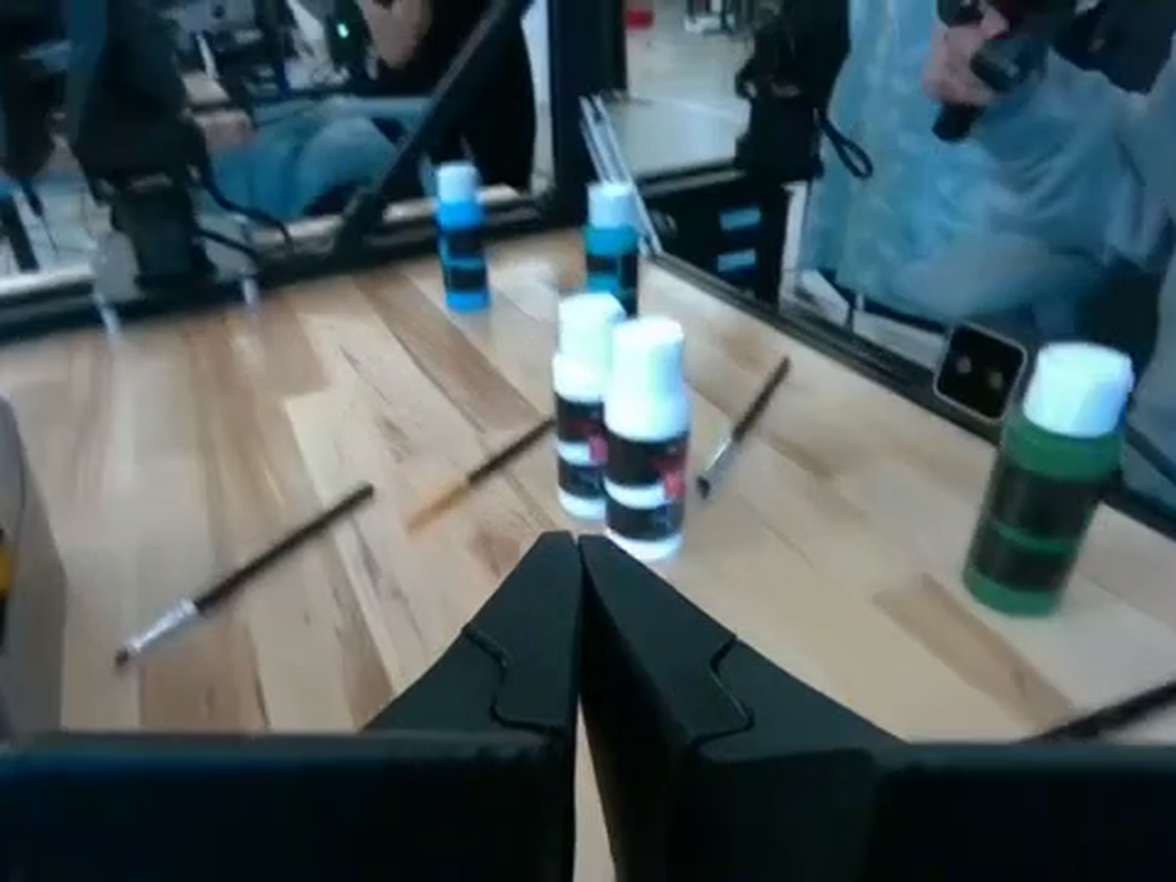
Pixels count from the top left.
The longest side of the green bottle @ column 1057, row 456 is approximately 101 millimeters.
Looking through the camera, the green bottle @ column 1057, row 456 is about 260 millimeters away.
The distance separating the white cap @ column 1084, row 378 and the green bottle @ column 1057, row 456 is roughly 27 millimeters.
